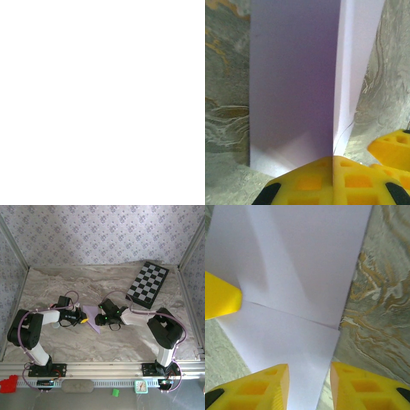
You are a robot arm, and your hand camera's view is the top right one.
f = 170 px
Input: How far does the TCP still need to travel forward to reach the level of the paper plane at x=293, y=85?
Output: 0.8 centimeters
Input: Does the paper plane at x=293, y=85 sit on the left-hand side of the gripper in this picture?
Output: yes
